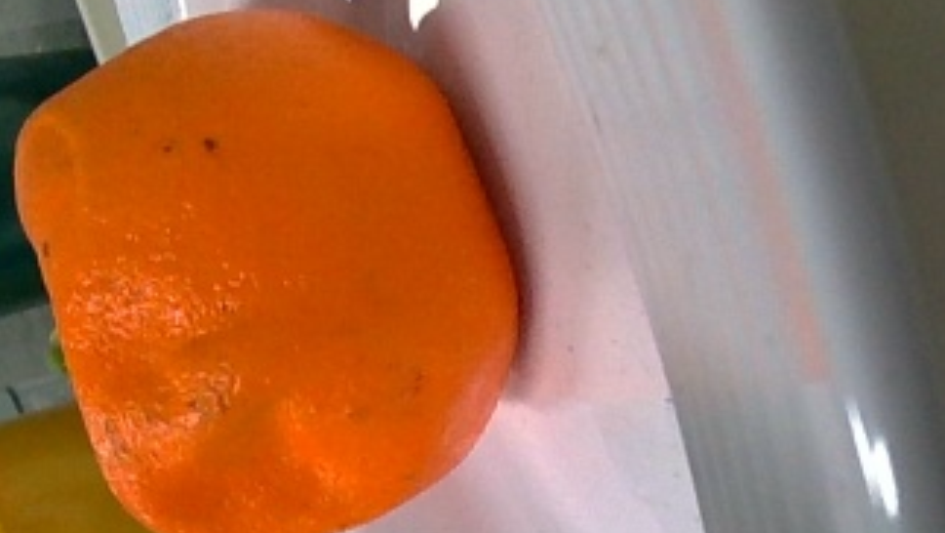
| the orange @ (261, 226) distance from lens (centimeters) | 13.5 |
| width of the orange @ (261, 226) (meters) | 0.054 |
